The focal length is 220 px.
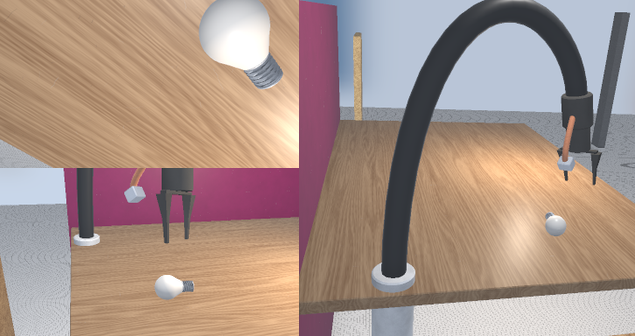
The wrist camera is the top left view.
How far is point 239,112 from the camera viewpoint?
0.827ft

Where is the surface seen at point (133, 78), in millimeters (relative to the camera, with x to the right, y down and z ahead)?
(-18, -5, 256)

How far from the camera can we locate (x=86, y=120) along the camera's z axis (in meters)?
0.305

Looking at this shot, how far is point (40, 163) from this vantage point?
1.509 m

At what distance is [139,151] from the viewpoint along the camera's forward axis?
0.320m

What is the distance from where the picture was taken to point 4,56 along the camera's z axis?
0.275 m

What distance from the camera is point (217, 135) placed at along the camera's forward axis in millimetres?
276

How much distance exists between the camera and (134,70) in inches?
9.85

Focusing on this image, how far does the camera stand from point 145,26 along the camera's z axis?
0.222 metres

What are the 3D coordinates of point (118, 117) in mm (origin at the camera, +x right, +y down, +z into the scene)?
(-41, 45, 292)

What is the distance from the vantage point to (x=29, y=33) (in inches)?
9.92

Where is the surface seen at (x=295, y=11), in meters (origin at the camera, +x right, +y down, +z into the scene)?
(0.125, -0.062, 0.189)
